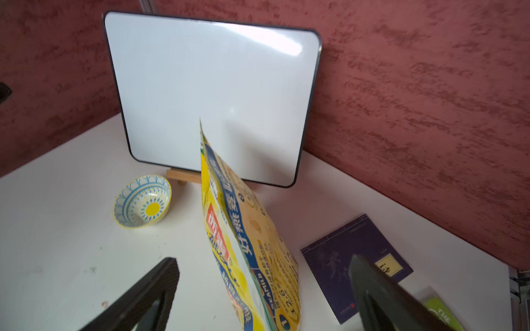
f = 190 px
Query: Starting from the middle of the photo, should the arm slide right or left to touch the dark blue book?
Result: Right.
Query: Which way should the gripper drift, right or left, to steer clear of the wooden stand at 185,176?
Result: Right.
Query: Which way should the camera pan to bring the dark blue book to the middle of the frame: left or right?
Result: Right.
